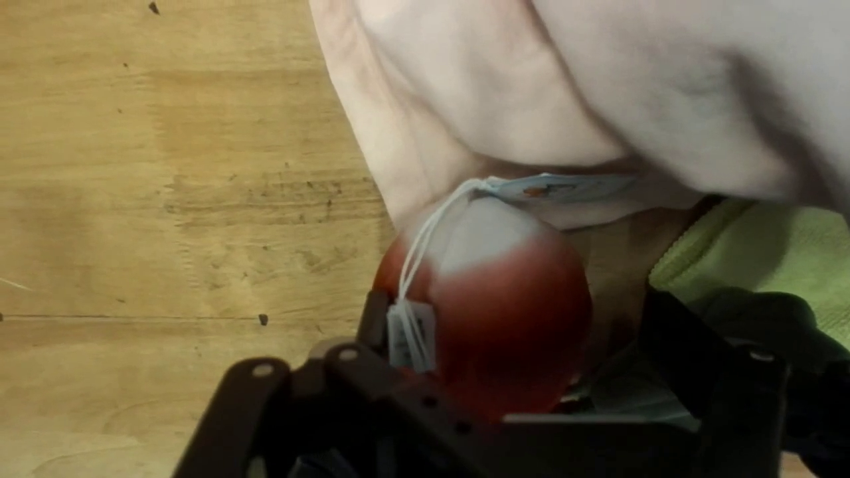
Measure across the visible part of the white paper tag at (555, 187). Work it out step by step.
True size: about 4.6 cm
Endpoints: (494, 187), (624, 188)
Size in the image = sqrt((624 - 494)^2 + (188 - 187)^2) = 130 px
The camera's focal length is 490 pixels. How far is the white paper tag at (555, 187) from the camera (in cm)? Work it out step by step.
Depth = focal length * true size / size in the image = 490 * 4.6 / 130 = 17.3 cm
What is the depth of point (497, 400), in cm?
15.8
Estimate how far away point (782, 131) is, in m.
0.111
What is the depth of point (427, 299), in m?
0.154
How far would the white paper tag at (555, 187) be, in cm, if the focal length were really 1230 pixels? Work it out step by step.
Depth = focal length * true size / size in the image = 1230 * 4.6 / 130 = 43.5 cm
